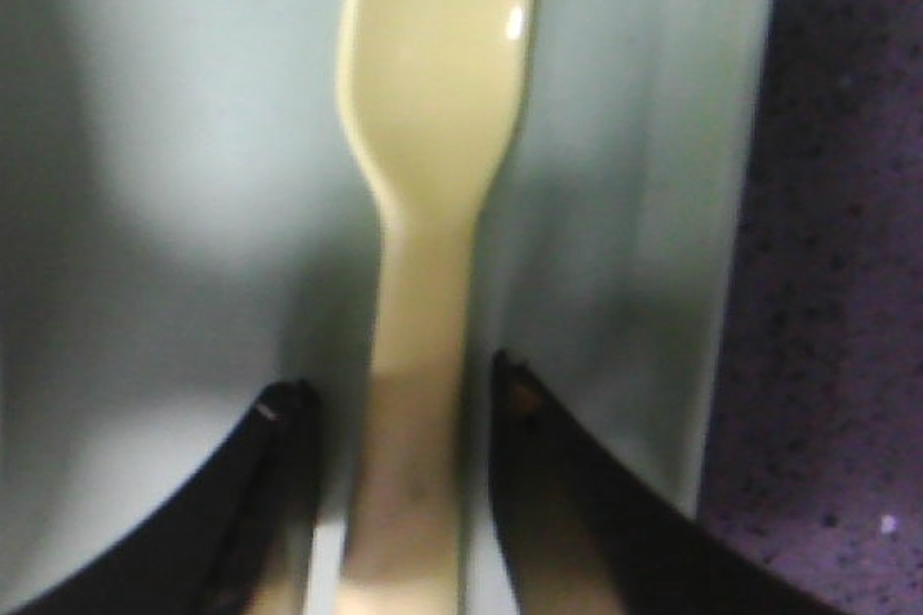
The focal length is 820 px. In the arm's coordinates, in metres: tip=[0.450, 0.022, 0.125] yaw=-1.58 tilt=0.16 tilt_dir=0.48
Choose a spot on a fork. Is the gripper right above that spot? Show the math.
Fork: pixel (435, 17)
Spot straight below the gripper: (405, 440)
Offset right in the picture ≈ 0.005 m
Offset up in the picture ≈ 0.058 m
Picture right, in the arm's axes = (cos(yaw), sin(yaw)) = (cos(-1.58), sin(-1.58)) = (-0.009, -1.000)
Picture up, in the arm's axes = (-sin(yaw), cos(yaw)) = (1.000, -0.009)
Move = offset right × picture right + offset up × picture up = 0.005 × (-0.009, -1.000) + 0.058 × (1.000, -0.009) = (0.058, -0.006) m
Target = tip + move = (0.450, 0.022) + (0.058, -0.006) = (0.508, 0.016) m
Length of the move = √(0.058² + (-0.006)²) = 0.058 m
Lined up (within 0.02 m)? 0.058 ≥ 0.02, so no
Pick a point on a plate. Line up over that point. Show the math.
Plate: pixel (120, 0)
Spot straight below the gripper: (405, 440)
Offset right in the picture ≈ -0.035 m
Offset up in the picture ≈ 0.062 m
Picture right, in the arm's axes = (cos(yaw), sin(yaw)) = (cos(-1.58), sin(-1.58)) = (-0.009, -1.000)
Picture up, in the arm's axes = (-sin(yaw), cos(yaw)) = (1.000, -0.009)
Move = offset right × picture right + offset up × picture up = -0.035 × (-0.009, -1.000) + 0.062 × (1.000, -0.009) = (0.062, 0.034) m
Target = tip + move = (0.450, 0.022) + (0.062, 0.034) = (0.512, 0.056) m
Length of the move = √(0.062² + 0.034²) = 0.071 m
Lined up before moving (within 0.02 m)? 0.071 ≥ 0.02, so no
